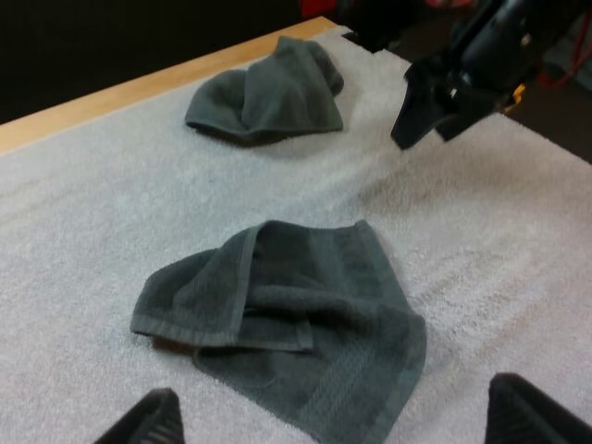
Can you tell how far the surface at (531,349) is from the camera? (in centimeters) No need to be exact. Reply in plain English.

I'd estimate 47 cm.

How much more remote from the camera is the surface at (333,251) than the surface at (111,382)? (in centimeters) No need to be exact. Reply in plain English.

10 cm, approximately.

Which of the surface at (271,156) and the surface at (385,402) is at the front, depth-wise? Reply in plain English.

Should be the surface at (385,402).

